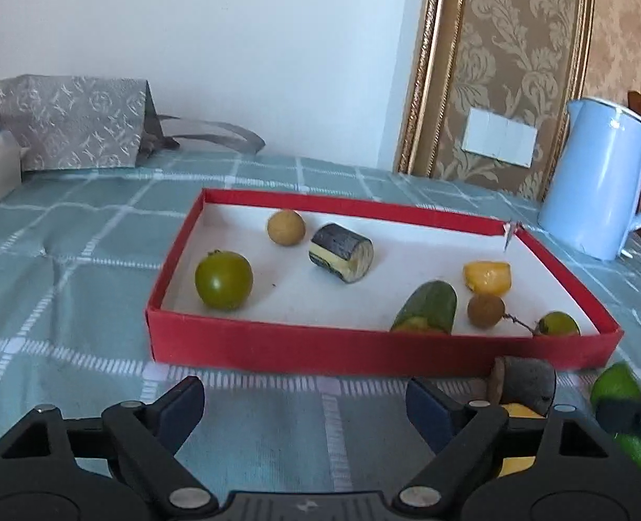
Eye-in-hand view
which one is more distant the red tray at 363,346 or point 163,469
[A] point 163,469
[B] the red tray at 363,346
[B] the red tray at 363,346
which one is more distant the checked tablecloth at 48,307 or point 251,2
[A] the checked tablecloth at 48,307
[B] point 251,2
[B] point 251,2
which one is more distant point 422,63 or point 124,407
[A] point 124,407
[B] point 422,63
[B] point 422,63
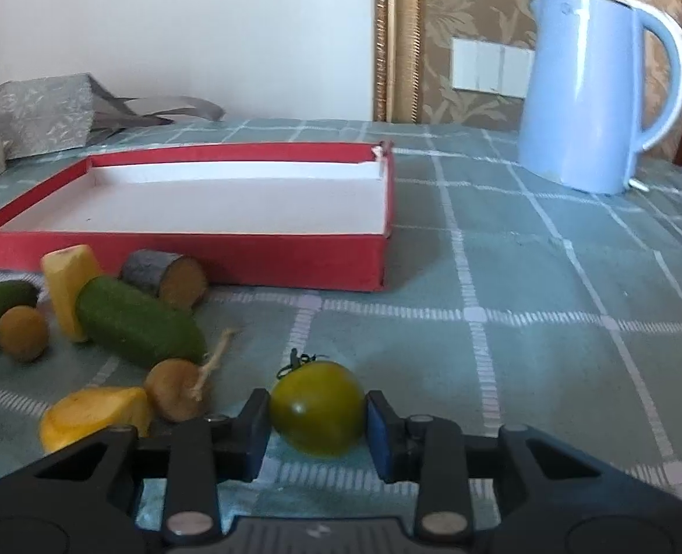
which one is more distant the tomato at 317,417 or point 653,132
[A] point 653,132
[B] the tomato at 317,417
[A] point 653,132
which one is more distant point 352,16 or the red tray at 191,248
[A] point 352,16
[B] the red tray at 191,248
[A] point 352,16
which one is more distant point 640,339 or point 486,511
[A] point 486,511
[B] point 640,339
[B] point 640,339
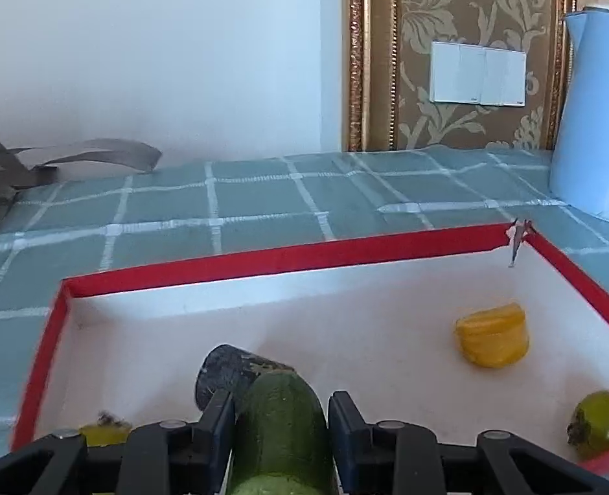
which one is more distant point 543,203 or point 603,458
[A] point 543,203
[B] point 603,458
[A] point 543,203
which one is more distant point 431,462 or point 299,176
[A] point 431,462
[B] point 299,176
[B] point 299,176
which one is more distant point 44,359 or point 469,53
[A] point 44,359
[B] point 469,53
[B] point 469,53
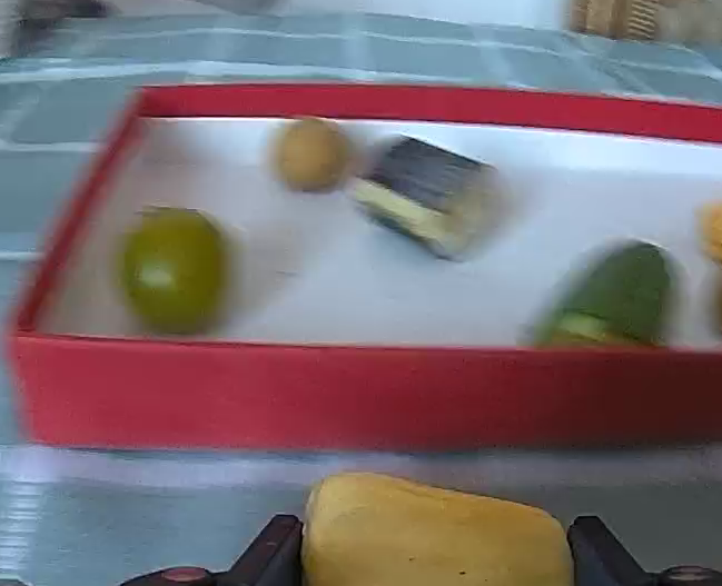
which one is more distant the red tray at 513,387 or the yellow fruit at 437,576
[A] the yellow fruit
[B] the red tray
[B] the red tray
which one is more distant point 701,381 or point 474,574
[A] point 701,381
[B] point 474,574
[A] point 701,381
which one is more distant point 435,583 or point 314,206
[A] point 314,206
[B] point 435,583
[A] point 314,206
